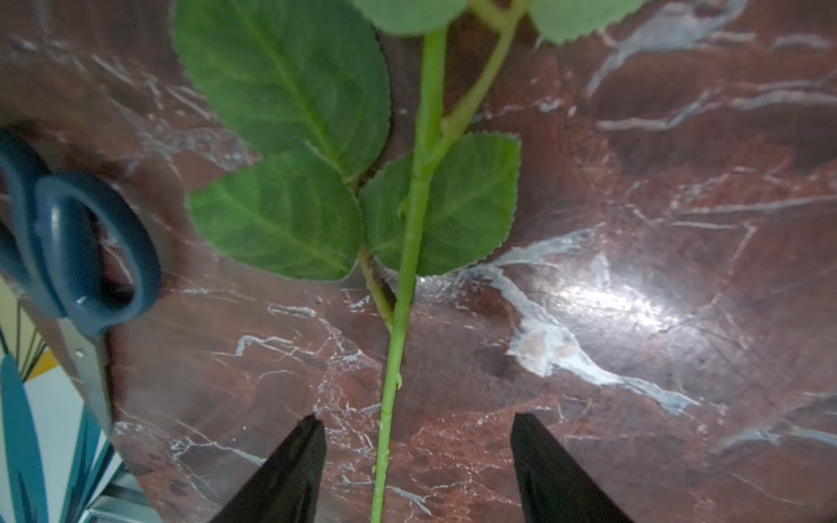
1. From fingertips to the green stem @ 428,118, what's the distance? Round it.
9 centimetres from the fingertips.
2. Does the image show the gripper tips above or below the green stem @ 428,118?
The gripper tips appear below the green stem @ 428,118 in the image.
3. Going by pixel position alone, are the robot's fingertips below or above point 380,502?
The robot's fingertips appear above point 380,502 in the image.
